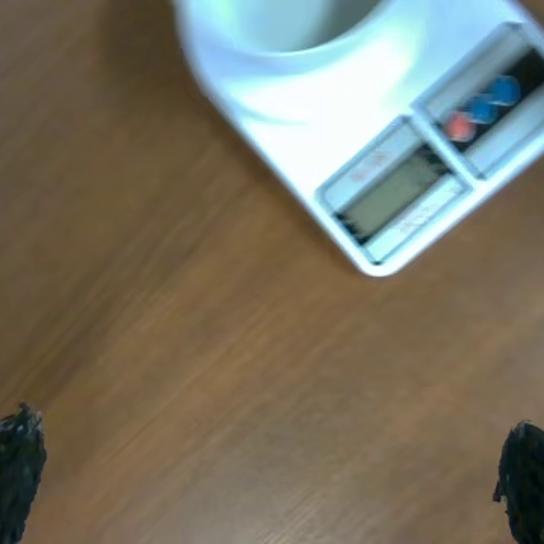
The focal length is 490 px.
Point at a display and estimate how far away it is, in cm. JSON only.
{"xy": [367, 213], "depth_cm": 27.7}
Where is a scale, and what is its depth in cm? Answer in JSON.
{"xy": [395, 118], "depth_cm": 27.2}
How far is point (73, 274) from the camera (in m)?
0.337
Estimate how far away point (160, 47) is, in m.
0.328
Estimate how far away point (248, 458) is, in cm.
30.6
